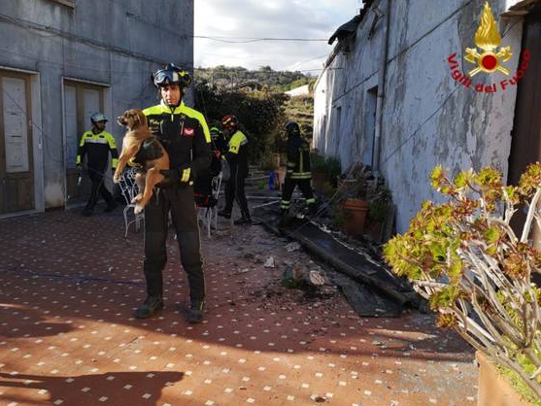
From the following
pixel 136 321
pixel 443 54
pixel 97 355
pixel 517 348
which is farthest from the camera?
pixel 443 54

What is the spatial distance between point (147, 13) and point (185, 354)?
10.2 metres

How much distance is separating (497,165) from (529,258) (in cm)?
240

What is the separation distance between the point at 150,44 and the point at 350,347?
10.3m

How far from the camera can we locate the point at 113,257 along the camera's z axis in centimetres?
649

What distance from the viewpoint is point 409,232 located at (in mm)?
2289

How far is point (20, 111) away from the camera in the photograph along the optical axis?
29.0 ft

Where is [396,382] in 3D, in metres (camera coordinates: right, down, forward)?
(0.87, 1.24, 3.42)

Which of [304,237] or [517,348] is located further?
[304,237]

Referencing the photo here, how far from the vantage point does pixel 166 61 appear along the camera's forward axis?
1302cm

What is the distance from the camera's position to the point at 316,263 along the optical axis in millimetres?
6464

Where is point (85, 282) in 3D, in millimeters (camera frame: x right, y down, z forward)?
(-2034, 872, 5456)

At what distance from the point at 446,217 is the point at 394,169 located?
5.43 metres

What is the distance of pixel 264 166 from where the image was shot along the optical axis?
18587mm

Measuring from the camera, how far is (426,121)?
19.5 feet

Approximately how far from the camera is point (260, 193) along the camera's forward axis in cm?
1328

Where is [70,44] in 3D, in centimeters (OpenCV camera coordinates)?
(-386, -307, 954)

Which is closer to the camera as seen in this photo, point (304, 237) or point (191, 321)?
point (191, 321)

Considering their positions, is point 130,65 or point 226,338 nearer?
point 226,338

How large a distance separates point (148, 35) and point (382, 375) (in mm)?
10741

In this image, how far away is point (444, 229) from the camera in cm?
220

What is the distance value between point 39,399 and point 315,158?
11331 mm

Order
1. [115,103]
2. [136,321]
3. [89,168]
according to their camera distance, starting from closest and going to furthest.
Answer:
[136,321] < [89,168] < [115,103]
